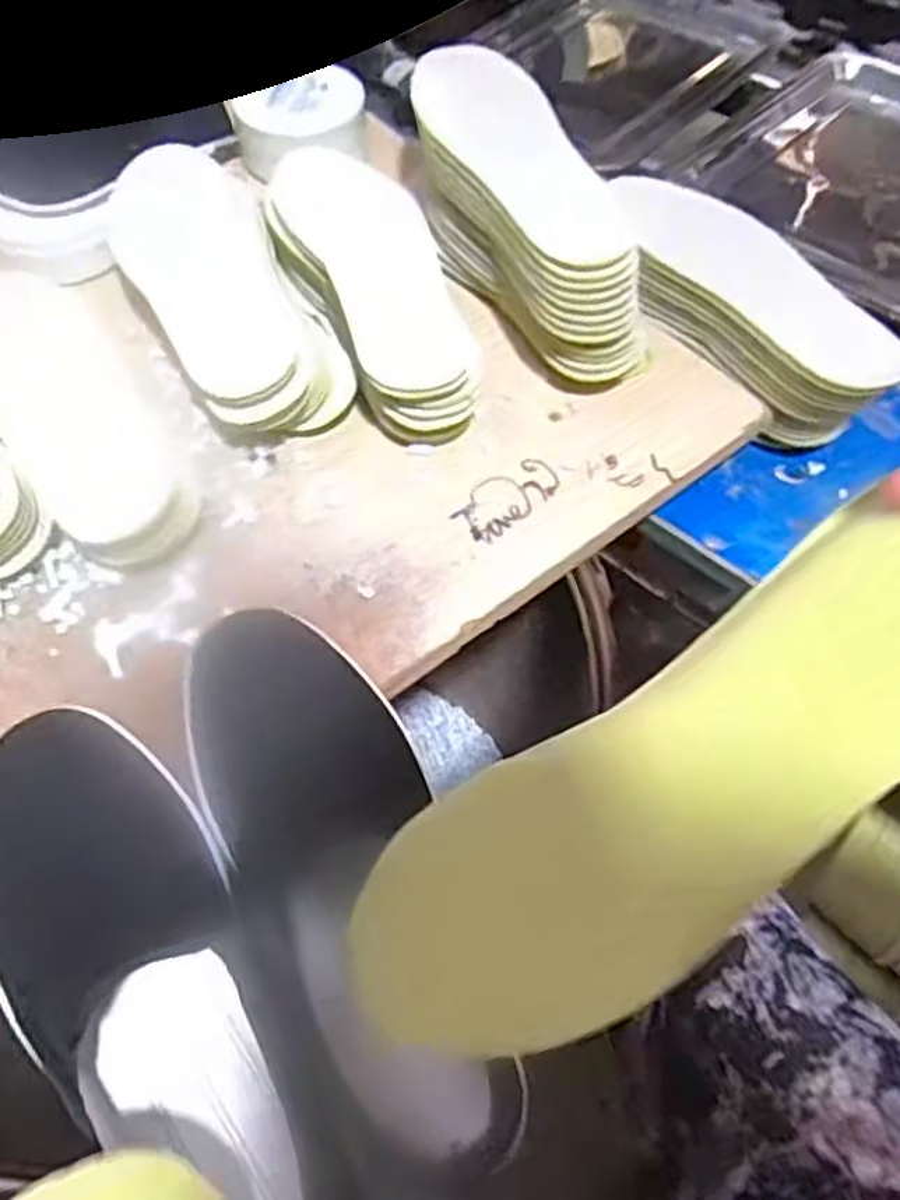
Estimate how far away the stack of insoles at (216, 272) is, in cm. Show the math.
Edge pixels: (144, 151), (309, 435)
True span ≈ 22.2 cm
Apparent span = √((309 − 144)² + (435 − 151)²) = 328 px
Focal length ≈ 860 px
Depth = focal length × true span ÷ apparent span = 860 × 22.2 ÷ 328 = 58.2 cm
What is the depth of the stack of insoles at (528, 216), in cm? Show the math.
Edge pixels: (415, 62), (630, 373)
True span ≈ 25.8 cm
Apparent span = √((630 − 415)² + (373 − 62)²) = 378 px
Depth = focal length × true span ÷ apparent span = 860 × 25.8 ÷ 378 = 58.7 cm
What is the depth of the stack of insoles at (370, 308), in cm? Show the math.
Edge pixels: (292, 151), (464, 430)
True span ≈ 22.5 cm
Apparent span = √((464 − 292)² + (430 − 151)²) = 328 px
Depth = focal length × true span ÷ apparent span = 860 × 22.5 ÷ 328 = 59.0 cm
